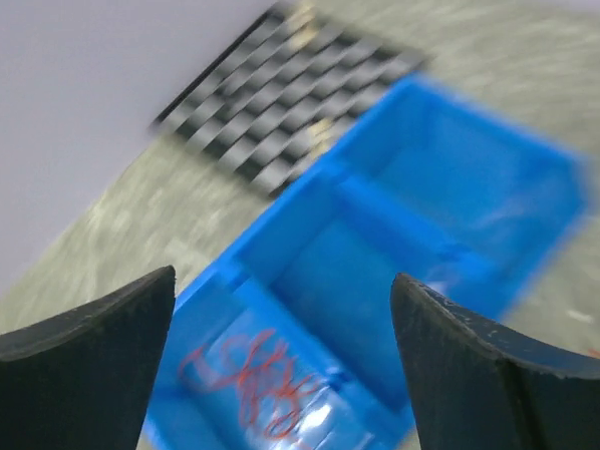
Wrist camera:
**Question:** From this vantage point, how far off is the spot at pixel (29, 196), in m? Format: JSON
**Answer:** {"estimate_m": 0.549}

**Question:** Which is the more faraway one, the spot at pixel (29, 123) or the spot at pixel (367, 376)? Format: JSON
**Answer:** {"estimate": "spot at pixel (29, 123)"}

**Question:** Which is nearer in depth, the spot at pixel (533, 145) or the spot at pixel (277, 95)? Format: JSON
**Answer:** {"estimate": "spot at pixel (533, 145)"}

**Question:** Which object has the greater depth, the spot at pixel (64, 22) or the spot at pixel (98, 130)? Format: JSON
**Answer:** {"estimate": "spot at pixel (98, 130)"}

